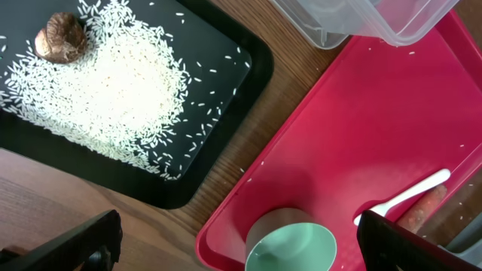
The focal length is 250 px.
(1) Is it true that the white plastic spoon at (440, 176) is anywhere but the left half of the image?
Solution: yes
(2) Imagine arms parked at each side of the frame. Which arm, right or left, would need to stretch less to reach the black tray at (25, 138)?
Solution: left
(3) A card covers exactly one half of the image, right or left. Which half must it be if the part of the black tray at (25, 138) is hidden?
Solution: left
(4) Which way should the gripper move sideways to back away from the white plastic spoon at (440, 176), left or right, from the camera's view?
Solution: left
